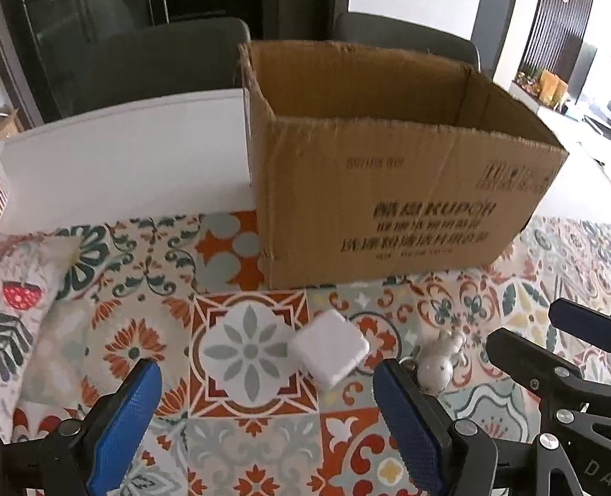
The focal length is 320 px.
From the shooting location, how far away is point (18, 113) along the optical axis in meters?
1.011

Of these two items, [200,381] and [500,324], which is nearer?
[200,381]

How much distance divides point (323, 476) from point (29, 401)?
24.6 cm

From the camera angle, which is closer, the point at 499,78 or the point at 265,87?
the point at 265,87

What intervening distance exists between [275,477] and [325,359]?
89mm

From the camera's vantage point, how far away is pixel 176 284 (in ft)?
0.841

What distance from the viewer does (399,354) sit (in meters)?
0.235

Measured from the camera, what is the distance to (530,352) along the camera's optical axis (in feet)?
0.361

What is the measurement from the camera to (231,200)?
0.322 m

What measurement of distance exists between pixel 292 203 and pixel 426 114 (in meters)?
0.221

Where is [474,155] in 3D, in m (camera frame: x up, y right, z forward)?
(0.057, 0.103, 0.170)

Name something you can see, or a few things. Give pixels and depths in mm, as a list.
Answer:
- open cardboard box (397, 195): 189 mm
- white square charger block (331, 354): 202 mm

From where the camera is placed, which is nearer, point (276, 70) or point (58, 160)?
point (276, 70)

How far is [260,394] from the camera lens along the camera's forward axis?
0.208 meters

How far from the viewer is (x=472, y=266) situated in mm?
287

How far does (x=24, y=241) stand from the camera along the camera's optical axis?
0.207 metres

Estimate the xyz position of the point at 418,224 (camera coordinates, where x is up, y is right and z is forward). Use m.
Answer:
(0.018, 0.079, 0.216)

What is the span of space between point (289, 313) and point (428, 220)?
0.127 metres
